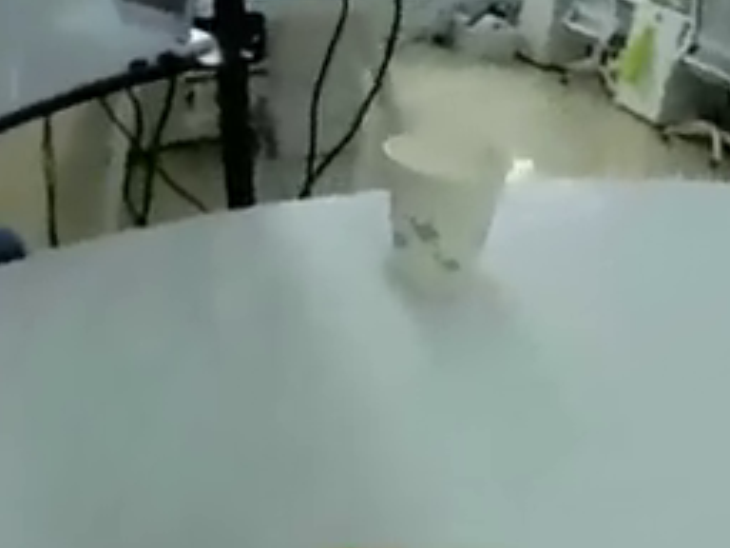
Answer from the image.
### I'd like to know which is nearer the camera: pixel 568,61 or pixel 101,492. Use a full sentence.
Of the two, pixel 568,61 and pixel 101,492, the one nearest the camera is pixel 101,492.

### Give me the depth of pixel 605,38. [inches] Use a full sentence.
The depth of pixel 605,38 is 145.5 inches.

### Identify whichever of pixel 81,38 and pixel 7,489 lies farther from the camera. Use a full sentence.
In terms of distance to the camera, between pixel 81,38 and pixel 7,489 the larger belongs to pixel 81,38.

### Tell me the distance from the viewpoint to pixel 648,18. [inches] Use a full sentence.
Pixel 648,18 appears at a camera distance of 125.2 inches.

